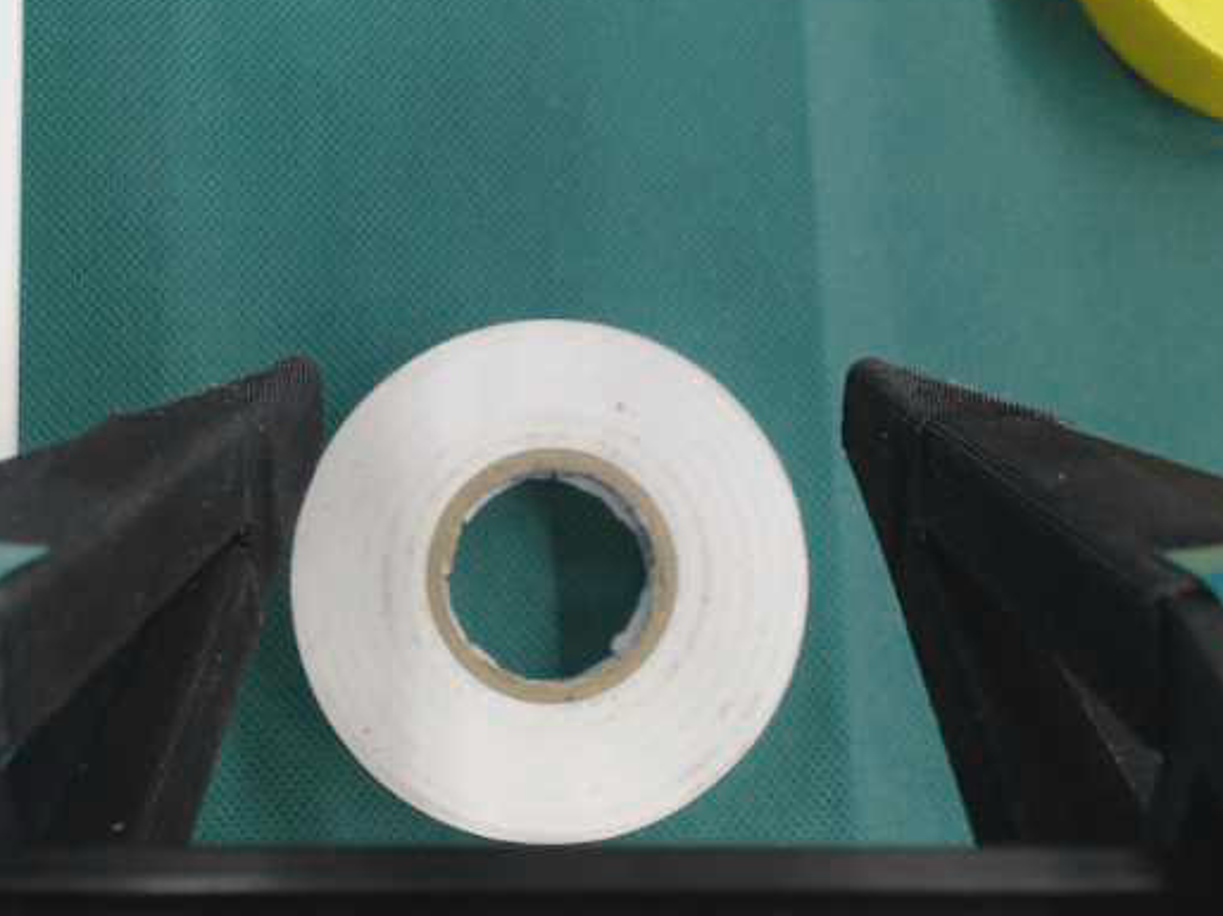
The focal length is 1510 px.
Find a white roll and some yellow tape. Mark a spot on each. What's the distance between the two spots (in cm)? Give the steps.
White roll: at (593, 755), depth ≈ 21.6 cm
Yellow tape: at (1217, 17), depth ≈ 24.2 cm
Gap across the image ≈ 15.0 cm
Depth gap = 24.2 − 21.6 = 2.6 cm
Total distance = √(gap across the image² + depth gap²) = √(15.0² + 2.6²) = 15.2 cm
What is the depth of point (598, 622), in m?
0.237
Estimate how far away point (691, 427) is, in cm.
22.6
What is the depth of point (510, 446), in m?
0.225
